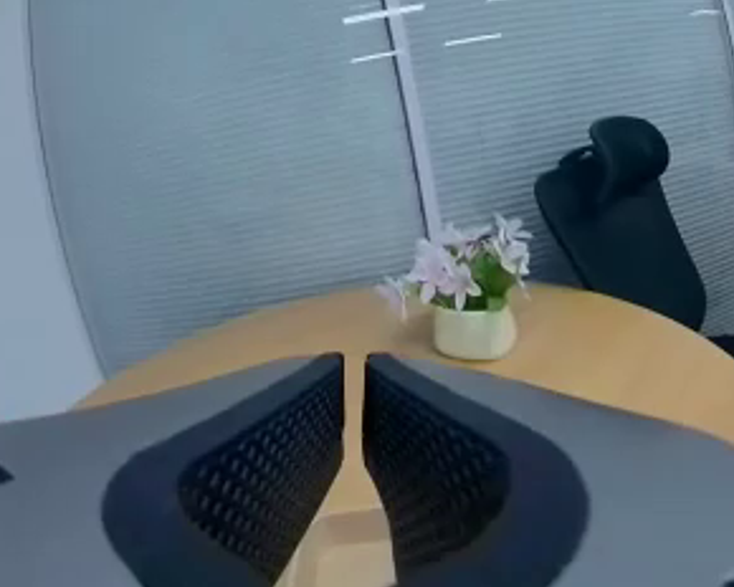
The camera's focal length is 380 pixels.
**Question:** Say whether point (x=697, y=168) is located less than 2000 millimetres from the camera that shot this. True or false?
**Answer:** true

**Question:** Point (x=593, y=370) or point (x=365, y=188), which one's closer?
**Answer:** point (x=593, y=370)

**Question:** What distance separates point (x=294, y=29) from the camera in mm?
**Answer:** 749 millimetres

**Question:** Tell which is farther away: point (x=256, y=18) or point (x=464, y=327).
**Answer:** point (x=256, y=18)

